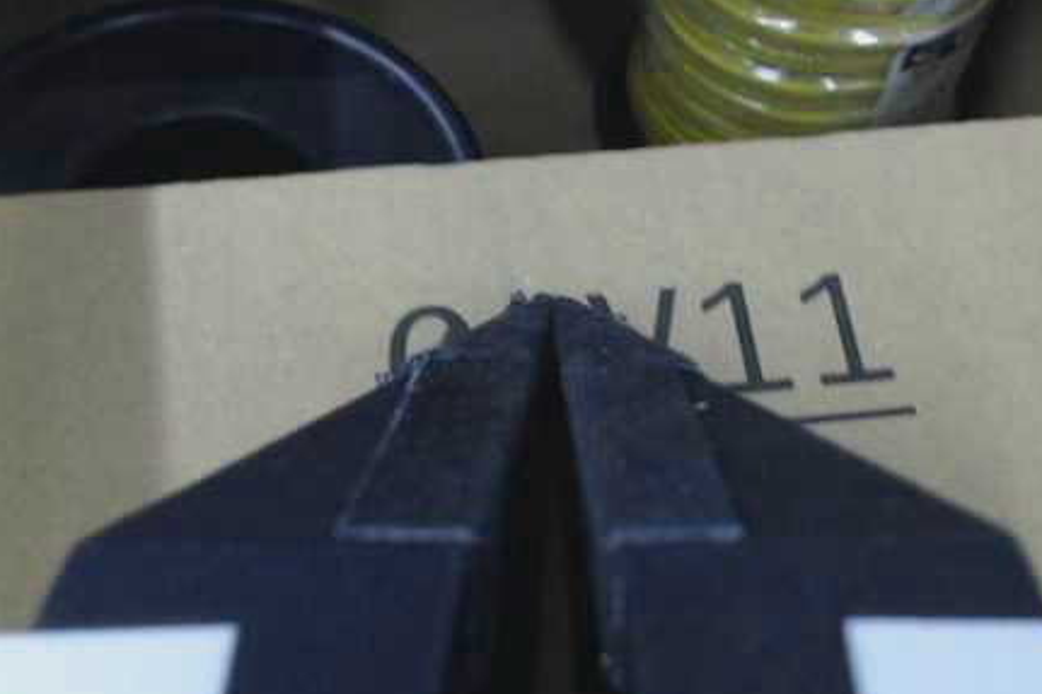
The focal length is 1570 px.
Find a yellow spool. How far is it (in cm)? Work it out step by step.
Position in the image: (774, 35)
Opposite edges: (648, 16), (970, 53)
Size in the image = √((970 - 648)² + (53 - 16)²) = 324 px
True size ≈ 5.8 cm
Distance = focal length · true size / size in the image = 1570 · 5.8 / 324 = 28.1 cm
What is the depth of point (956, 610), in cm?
8.5
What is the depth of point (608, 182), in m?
0.18
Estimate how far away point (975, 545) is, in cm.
9.3
